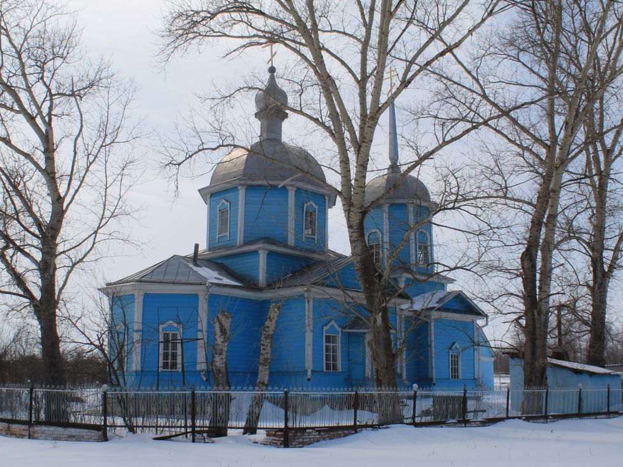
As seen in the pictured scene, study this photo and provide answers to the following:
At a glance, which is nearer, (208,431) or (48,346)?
(208,431)

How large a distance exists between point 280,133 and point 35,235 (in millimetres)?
10839

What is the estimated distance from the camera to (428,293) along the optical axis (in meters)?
22.5

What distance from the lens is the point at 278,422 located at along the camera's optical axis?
10721mm

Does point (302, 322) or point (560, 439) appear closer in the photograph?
point (560, 439)

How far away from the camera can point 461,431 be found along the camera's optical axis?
37.5 feet

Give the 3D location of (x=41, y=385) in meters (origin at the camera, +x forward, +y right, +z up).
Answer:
(12.65, -5.07, -2.86)

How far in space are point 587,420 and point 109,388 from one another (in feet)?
32.2

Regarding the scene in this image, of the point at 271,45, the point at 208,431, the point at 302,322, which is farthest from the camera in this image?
the point at 302,322

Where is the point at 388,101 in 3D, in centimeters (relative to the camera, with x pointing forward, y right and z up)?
(1248, 142, 244)

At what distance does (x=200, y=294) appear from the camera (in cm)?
1808

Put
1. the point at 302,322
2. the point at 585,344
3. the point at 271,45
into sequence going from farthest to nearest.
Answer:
the point at 585,344 → the point at 302,322 → the point at 271,45

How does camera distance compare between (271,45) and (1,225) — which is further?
(1,225)

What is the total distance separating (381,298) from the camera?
12.7 m

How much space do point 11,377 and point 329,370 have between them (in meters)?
14.5

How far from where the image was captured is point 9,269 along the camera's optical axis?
14924mm

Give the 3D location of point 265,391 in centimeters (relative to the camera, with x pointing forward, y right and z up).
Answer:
(1072, -73, -251)

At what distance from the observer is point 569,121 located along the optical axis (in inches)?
566

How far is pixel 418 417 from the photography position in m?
13.1

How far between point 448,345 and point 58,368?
41.1ft

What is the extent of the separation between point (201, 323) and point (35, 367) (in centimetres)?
1454

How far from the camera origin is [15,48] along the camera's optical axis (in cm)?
1471

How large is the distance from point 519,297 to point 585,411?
3358 mm
